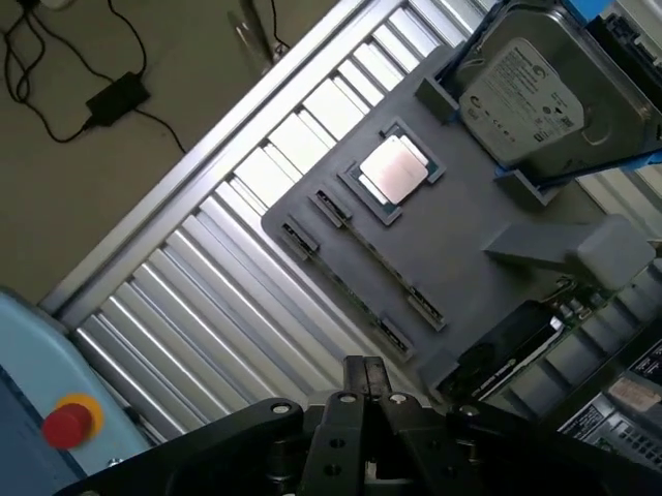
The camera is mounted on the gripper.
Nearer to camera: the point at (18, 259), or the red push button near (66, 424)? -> the red push button near (66, 424)
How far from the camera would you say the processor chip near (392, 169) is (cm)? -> 31.2 cm
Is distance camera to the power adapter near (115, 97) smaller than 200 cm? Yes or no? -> yes
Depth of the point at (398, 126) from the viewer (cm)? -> 31.4 cm
